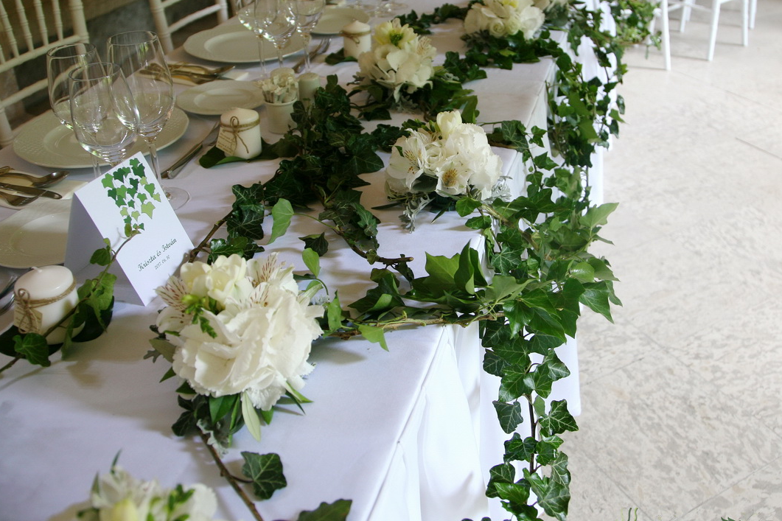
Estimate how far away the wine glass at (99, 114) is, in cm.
97.0
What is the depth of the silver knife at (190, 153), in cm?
124.8
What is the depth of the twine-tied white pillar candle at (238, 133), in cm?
122.8
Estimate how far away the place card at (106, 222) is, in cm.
87.0
